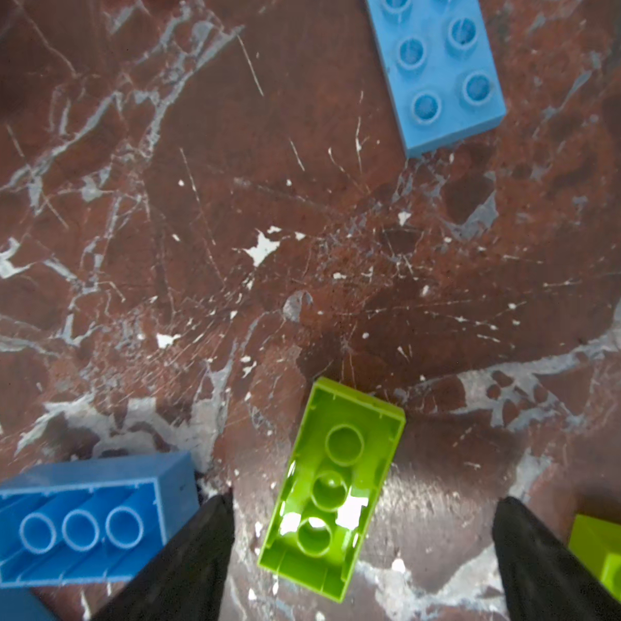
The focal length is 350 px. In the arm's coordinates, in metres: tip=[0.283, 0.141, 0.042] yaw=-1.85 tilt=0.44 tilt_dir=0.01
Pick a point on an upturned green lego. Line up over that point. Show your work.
Upturned green lego: pixel (332, 488)
Spot straight below the gripper: (363, 470)
Gap right in the picture ≈ -0.011 m
Gap up in the picture ≈ -0.008 m
Picture right, in the arm's axes = (cos(yaw), sin(yaw)) = (cos(-1.85), sin(-1.85)) = (-0.276, -0.961)
Picture up, in the arm's axes = (-sin(yaw), cos(yaw)) = (0.961, -0.276)
Move = gap right · picture right + gap up · picture up = -0.011 · (-0.276, -0.961) + (-0.008) · (0.961, -0.276) = (-0.005, 0.013) m
Target = tip + move = (0.283, 0.141) + (-0.005, 0.013) = (0.278, 0.154) m
Distance to move = √((-0.005)² + 0.013²) = 0.014 m
Lined up to begin with (within 0.02 m)? 0.014 < 0.02, so yes
